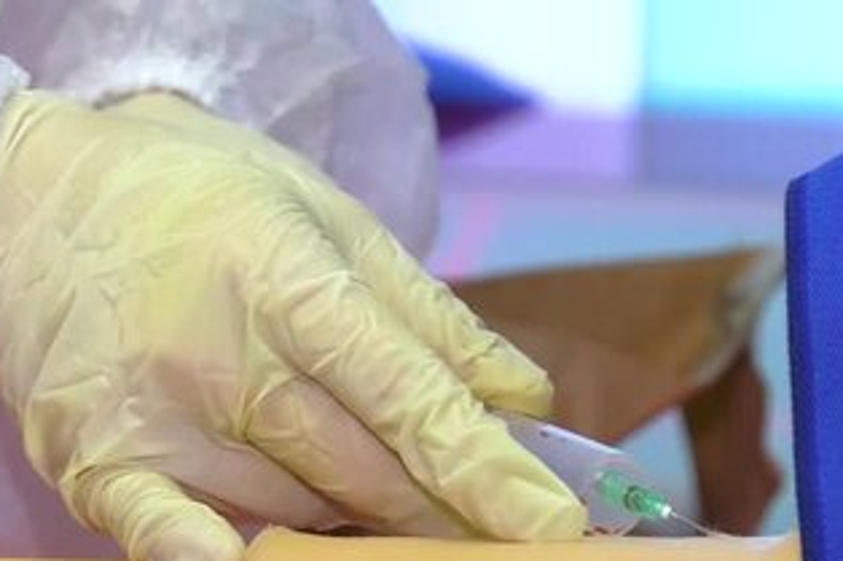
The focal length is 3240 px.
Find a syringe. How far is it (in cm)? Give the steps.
Location: (597, 476)
Edges: (498, 414), (710, 532)
Size in the image = sqrt((710 - 498)^2 + (532 - 414)^2) = 243 px
Physical size ≈ 6.2 cm
Distance = focal length * physical size / size in the image = 3240 * 6.2 / 243 = 82.7 cm
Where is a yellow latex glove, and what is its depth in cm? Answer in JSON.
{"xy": [234, 344], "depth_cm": 80.0}
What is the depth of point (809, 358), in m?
0.716
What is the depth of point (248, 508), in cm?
82.8
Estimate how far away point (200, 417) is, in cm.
81.3
